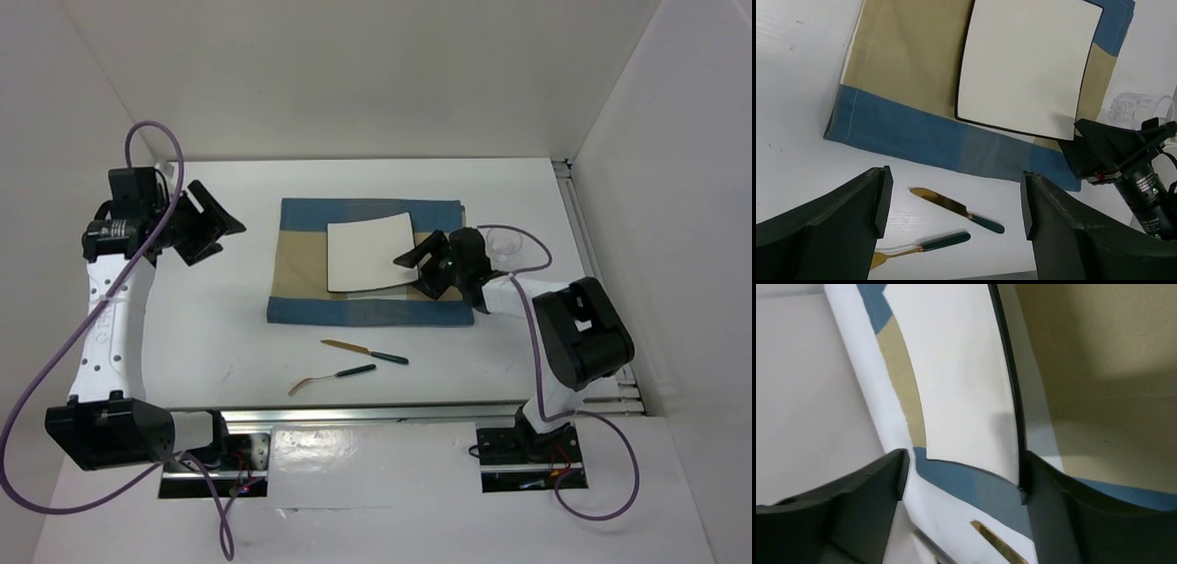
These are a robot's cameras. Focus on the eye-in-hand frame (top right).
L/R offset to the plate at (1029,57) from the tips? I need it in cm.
9 right
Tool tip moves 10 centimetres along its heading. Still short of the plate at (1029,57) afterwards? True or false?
True
